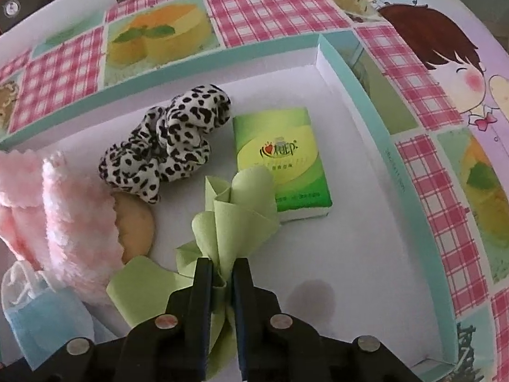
Query: Report the depth value at the black-and-white fuzzy cloth at (168,145).
a) 4.9 cm b) 15.1 cm c) 2.8 cm d) 8.6 cm
Result: b)
Query: Let me know the length of the black-and-white fuzzy cloth at (168,145).
a) 11.9 cm b) 7.7 cm c) 18.4 cm
Result: b)
Query: Where along the depth axis is the floppy green cloth at (240,216), counting from the camera?
a) 3.1 cm b) 11.5 cm c) 6.0 cm d) 1.6 cm
Result: b)
